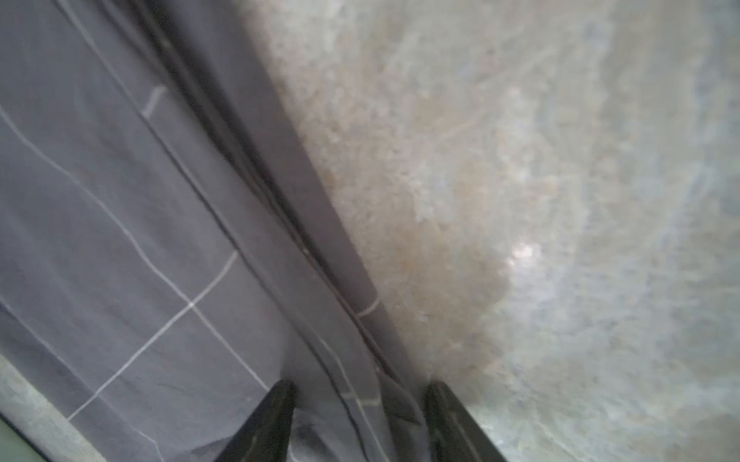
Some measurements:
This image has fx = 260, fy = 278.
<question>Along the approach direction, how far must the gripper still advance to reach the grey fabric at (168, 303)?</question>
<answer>~0.5 inches.</answer>
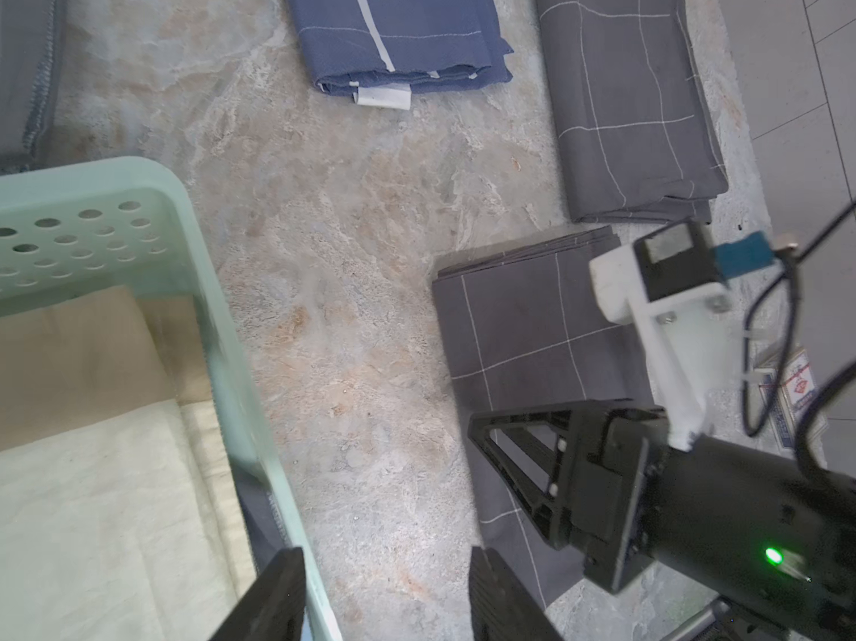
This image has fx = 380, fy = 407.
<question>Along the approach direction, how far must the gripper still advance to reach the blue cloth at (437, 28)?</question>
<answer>~11.2 inches.</answer>
